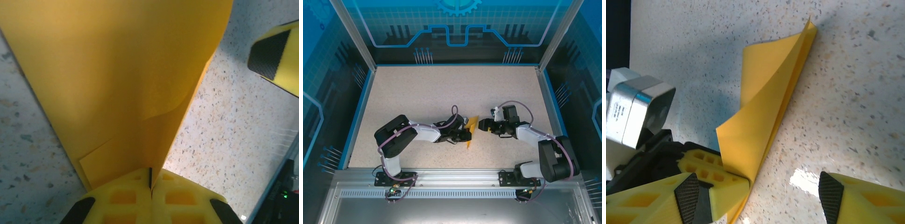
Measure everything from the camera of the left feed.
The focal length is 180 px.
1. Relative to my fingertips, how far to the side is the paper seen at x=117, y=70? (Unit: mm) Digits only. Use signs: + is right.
-16
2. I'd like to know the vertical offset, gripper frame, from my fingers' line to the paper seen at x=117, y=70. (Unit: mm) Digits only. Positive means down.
-52
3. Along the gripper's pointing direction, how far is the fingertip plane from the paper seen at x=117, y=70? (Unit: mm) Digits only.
14
